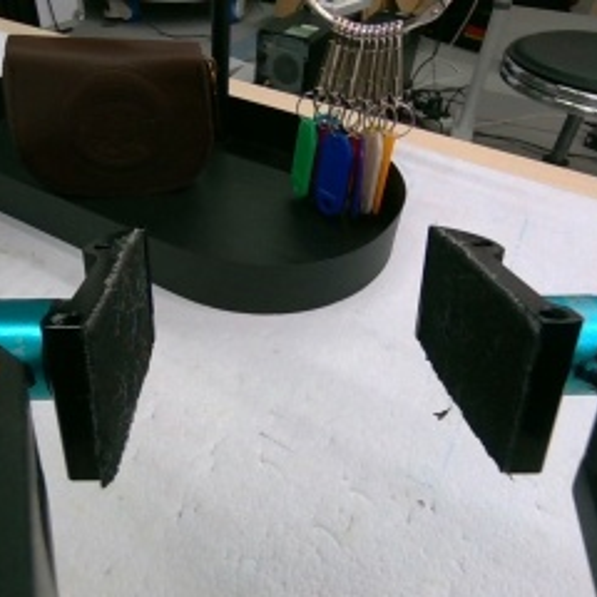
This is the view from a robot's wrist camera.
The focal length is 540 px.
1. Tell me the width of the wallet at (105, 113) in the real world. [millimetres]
roughly 108 mm
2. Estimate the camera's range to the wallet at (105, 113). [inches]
It's roughly 11.1 in from the lens.
